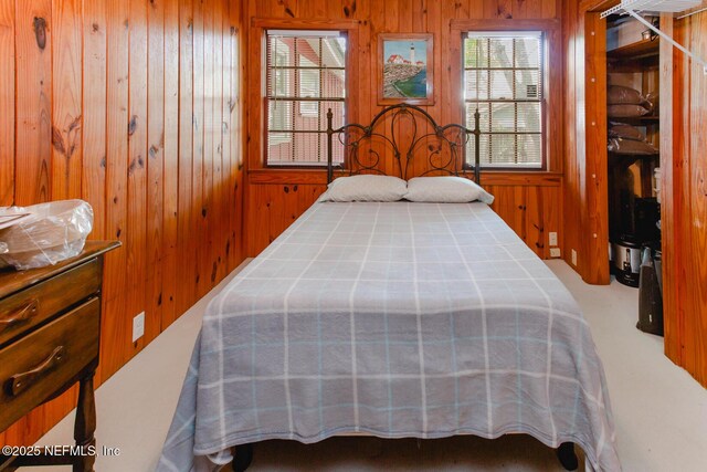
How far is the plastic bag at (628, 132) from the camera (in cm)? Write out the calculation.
Edge pixels: (608, 129), (642, 133)
Physical size: about 25.4 cm
Apparent size = sqrt((642 - 608)^2 + (133 - 129)^2) = 34 px
Focal length: about 420 px
Distance = focal length * physical size / apparent size = 420 * 25.4 / 34 = 313.8 cm
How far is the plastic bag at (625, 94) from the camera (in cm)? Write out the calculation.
Edge pixels: (606, 96), (644, 97)
Physical size: about 27.4 cm
Apparent size = sqrt((644 - 606)^2 + (97 - 96)^2) = 38 px
Distance = focal length * physical size / apparent size = 420 * 27.4 / 38 = 302.8 cm
